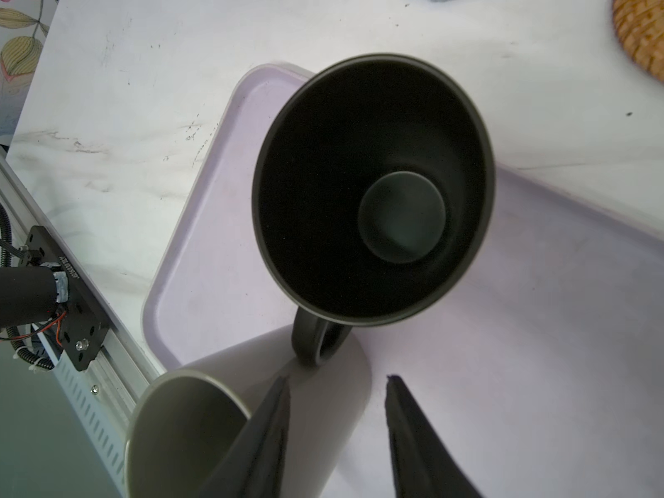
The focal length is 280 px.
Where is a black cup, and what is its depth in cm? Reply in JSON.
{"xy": [375, 182], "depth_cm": 18.6}
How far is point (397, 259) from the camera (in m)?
0.183
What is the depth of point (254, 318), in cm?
23.5
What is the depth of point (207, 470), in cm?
15.4
